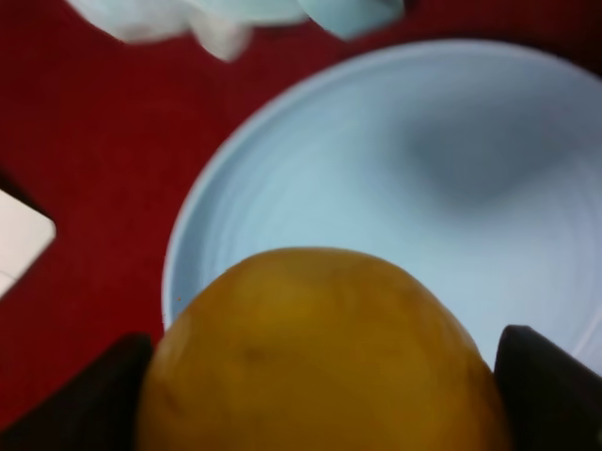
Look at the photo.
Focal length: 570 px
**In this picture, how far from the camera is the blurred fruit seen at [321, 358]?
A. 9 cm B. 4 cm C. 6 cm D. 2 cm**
A. 9 cm

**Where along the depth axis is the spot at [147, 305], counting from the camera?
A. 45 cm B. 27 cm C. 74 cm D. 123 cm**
B. 27 cm

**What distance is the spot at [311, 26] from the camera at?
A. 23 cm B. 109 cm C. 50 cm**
A. 23 cm

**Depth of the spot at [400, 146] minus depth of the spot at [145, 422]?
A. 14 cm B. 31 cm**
A. 14 cm

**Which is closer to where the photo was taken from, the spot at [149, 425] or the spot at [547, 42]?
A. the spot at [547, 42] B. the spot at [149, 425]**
B. the spot at [149, 425]

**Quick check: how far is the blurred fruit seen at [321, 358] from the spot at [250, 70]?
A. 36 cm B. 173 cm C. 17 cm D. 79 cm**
C. 17 cm

